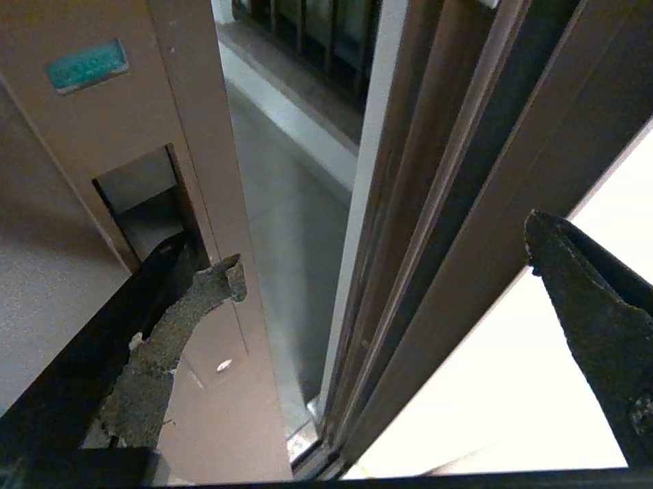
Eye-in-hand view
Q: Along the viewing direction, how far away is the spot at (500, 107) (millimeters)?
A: 203 millimeters
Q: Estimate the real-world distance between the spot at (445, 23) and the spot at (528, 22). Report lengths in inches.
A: 1.3 inches
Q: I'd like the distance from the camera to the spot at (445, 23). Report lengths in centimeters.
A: 18.6 centimeters
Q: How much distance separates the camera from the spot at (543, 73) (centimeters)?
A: 18.3 centimeters
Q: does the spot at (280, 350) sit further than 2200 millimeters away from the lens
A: no
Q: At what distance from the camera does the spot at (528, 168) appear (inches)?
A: 8.6 inches
